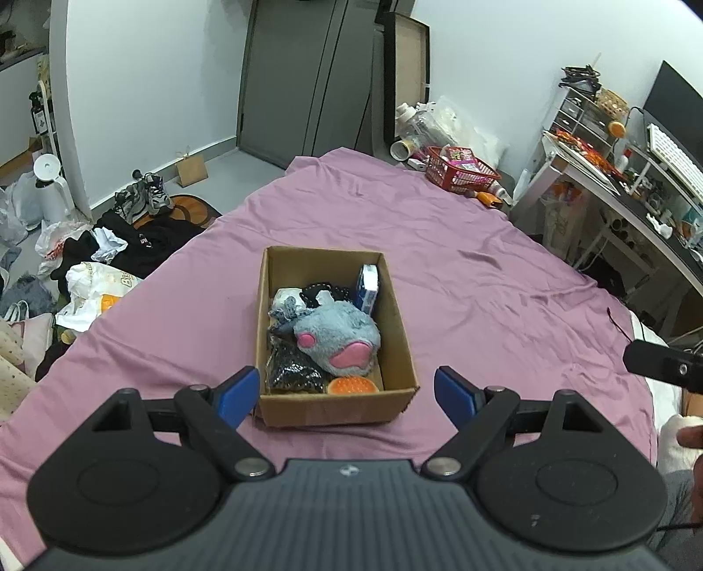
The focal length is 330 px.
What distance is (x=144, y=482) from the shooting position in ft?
0.155

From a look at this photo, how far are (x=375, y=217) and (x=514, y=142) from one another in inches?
30.47

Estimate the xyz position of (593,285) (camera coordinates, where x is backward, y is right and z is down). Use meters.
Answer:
(-0.634, 0.595, -0.020)

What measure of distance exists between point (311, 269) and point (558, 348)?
0.439 m

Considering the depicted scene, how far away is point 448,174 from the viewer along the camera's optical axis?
0.747 meters

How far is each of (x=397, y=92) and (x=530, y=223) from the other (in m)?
0.690

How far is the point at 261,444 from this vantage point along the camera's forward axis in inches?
12.52

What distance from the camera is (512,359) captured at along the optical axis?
1.445 feet

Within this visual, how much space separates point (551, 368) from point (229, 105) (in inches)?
66.04

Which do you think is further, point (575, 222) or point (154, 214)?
point (154, 214)

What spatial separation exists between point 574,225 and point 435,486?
3.679 ft

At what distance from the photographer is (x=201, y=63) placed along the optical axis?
1.054 meters

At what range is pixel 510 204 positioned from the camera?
888 millimetres

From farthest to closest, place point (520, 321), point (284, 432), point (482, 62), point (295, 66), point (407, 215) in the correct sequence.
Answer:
point (295, 66)
point (482, 62)
point (407, 215)
point (520, 321)
point (284, 432)

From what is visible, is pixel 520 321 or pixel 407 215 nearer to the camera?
pixel 520 321

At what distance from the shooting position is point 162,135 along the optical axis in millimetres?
1129

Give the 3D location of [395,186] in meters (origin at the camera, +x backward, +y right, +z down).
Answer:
(-0.691, 0.104, -0.236)

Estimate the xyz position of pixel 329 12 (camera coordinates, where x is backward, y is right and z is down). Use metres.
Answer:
(-0.946, -0.075, -1.124)

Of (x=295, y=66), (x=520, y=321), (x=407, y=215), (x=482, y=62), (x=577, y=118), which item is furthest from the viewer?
(x=295, y=66)

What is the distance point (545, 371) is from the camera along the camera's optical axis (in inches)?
17.24

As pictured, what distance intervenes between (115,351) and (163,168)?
3.963 ft

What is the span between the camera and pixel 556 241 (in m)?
0.935

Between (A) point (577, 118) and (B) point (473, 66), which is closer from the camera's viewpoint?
(A) point (577, 118)
